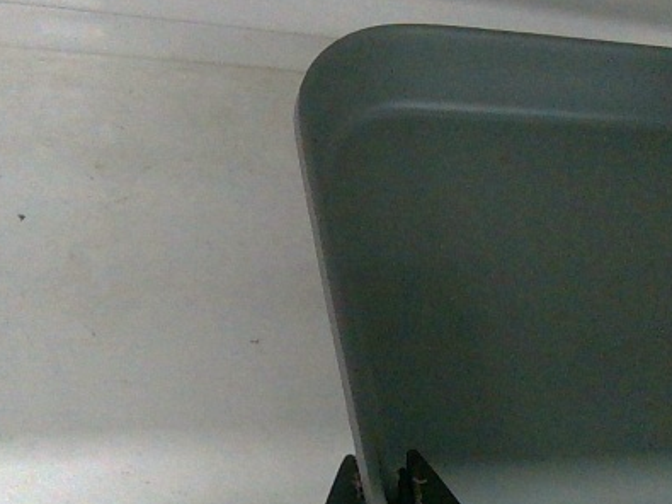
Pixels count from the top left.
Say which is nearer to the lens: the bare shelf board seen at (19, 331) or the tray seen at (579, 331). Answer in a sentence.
The nearer to the camera, of the bare shelf board seen at (19, 331) and the tray seen at (579, 331), is the tray.

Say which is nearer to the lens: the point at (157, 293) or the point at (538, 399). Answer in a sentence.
The nearer to the camera, of the point at (157, 293) and the point at (538, 399), is the point at (538, 399).

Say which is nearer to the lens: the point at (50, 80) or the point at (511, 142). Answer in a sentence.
The nearer to the camera, of the point at (50, 80) and the point at (511, 142), is the point at (511, 142).

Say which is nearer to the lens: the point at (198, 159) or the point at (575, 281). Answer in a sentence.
The nearer to the camera, of the point at (198, 159) and the point at (575, 281), is the point at (575, 281).

